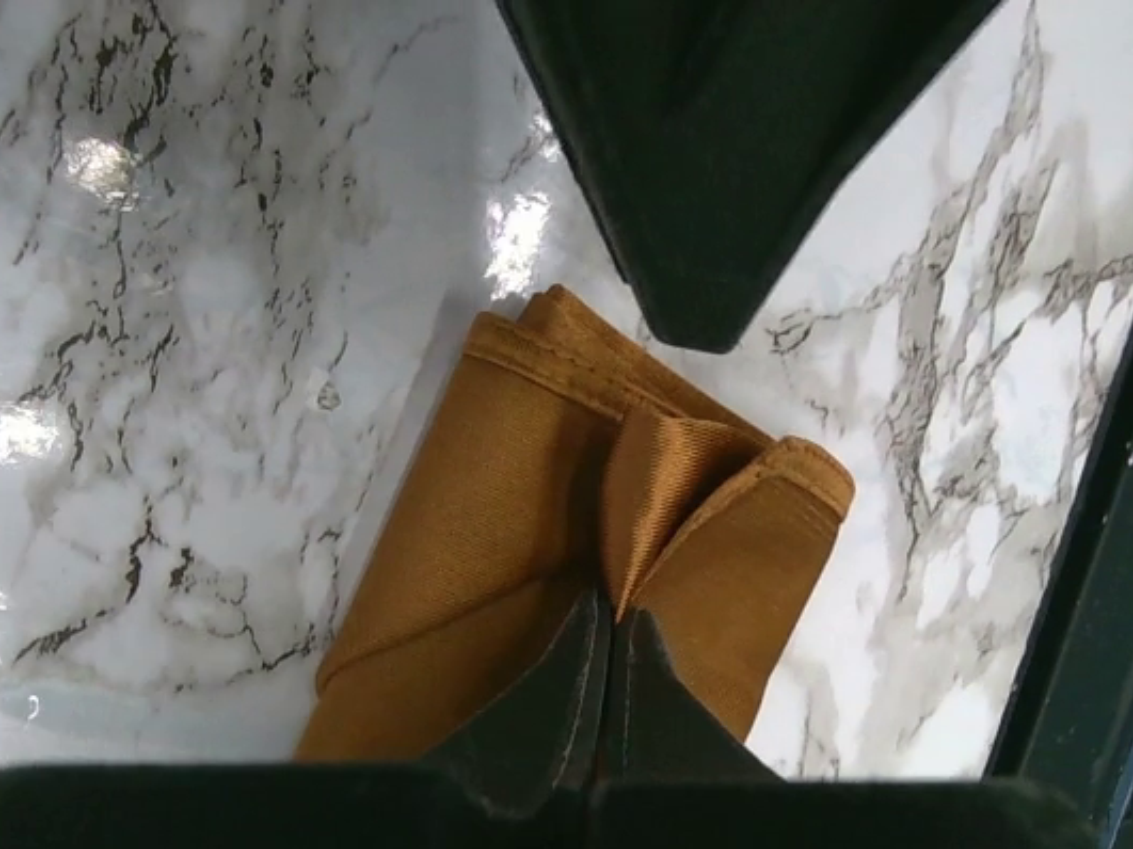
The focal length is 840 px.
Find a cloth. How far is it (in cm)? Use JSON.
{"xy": [572, 468], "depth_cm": 15.3}
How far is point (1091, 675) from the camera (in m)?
0.28
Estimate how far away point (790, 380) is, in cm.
19.5
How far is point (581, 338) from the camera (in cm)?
15.5
